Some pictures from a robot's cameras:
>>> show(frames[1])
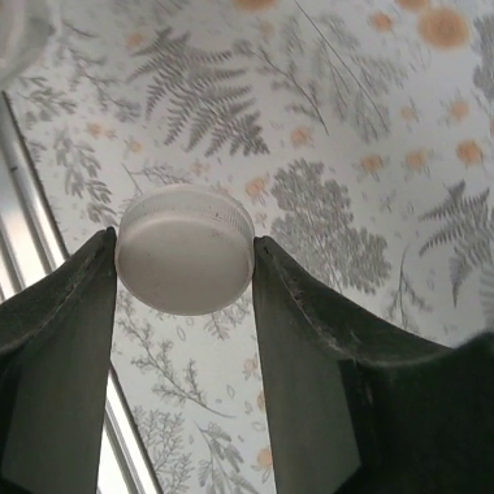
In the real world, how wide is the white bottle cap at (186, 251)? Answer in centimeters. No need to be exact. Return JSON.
{"answer_cm": 4}
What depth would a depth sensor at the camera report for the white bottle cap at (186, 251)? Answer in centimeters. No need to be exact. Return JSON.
{"answer_cm": 14}
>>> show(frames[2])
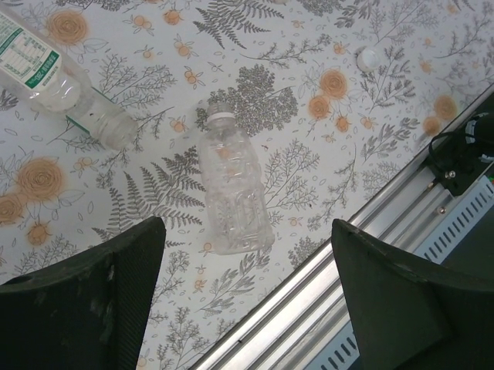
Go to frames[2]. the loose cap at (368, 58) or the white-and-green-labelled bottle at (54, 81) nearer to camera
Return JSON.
{"answer": "white-and-green-labelled bottle"}
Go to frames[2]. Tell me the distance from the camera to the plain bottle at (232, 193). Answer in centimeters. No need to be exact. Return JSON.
{"answer_cm": 35}
